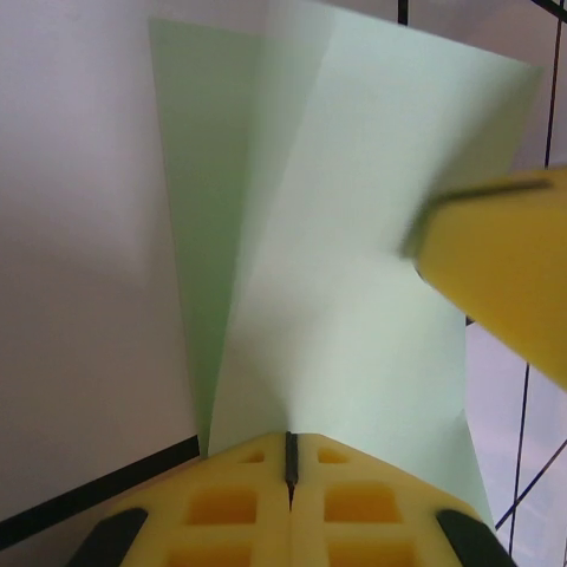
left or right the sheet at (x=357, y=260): right
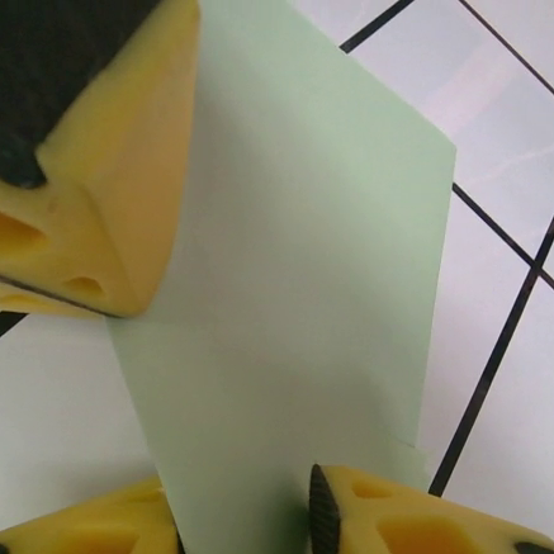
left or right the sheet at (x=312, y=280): right
